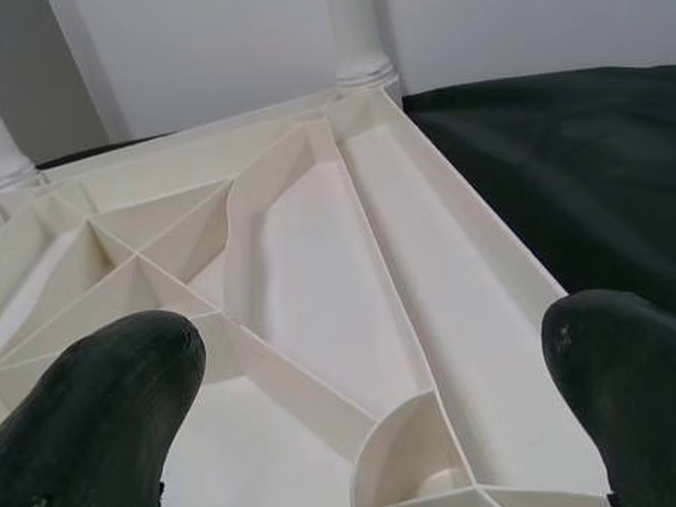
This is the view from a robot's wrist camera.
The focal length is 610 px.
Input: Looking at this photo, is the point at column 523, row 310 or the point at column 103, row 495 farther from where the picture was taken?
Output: I'd go with the point at column 523, row 310.
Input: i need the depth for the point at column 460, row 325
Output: Roughly 233 mm.
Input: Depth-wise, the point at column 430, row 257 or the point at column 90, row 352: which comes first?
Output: That would be the point at column 90, row 352.
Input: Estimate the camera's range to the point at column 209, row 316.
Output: The camera is 244 mm from the point at column 209, row 316.
